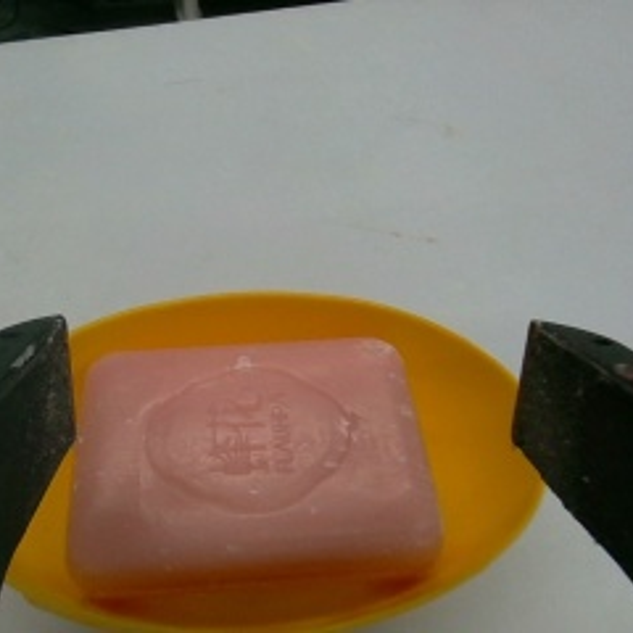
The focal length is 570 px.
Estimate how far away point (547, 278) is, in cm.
21.5
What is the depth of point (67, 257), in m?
0.222
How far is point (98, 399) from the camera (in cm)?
12.9
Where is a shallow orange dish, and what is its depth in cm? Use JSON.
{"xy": [465, 389], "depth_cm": 13.8}
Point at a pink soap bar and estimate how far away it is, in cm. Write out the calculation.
Pixel: (254, 473)
Edges: (75, 477), (423, 453)
Span in pixels = √((423 - 75)² + (477 - 453)²) = 349 px
Physical span ≈ 7.4 cm
Depth = focal length × physical span / span in pixels = 570 × 7.4 / 349 = 12.1 cm
